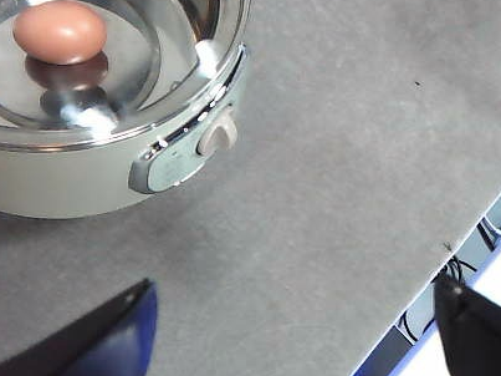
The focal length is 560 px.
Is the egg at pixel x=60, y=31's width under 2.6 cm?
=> no
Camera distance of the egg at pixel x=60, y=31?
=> 37.7 cm
